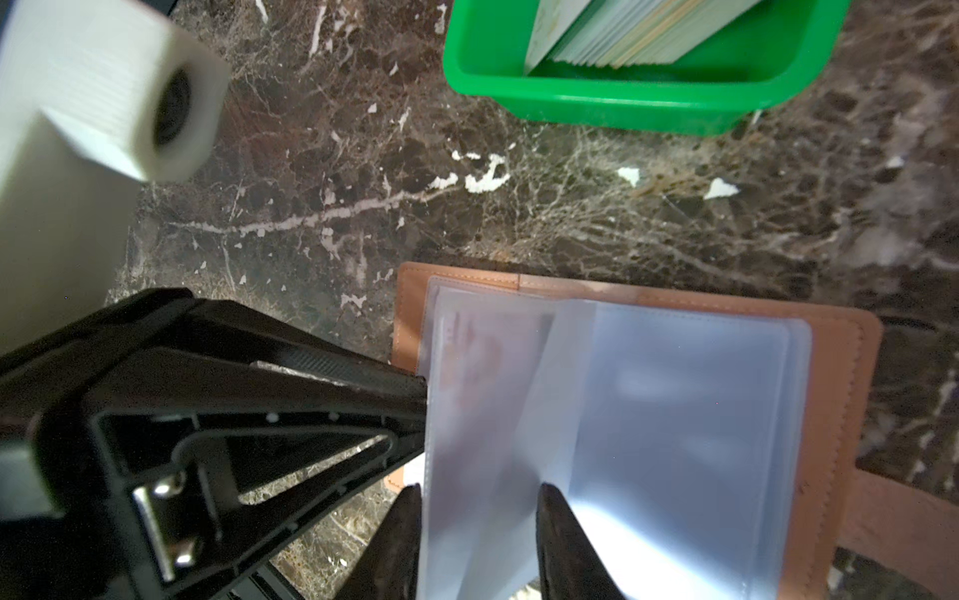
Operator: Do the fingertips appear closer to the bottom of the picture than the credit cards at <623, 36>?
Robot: yes
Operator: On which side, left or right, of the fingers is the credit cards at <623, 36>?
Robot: right
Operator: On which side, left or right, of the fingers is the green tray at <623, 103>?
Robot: right
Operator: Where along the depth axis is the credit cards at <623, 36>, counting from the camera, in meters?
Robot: 0.103 m
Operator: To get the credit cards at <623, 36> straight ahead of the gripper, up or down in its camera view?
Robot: up
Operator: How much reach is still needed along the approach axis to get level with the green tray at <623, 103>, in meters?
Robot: 0.037 m
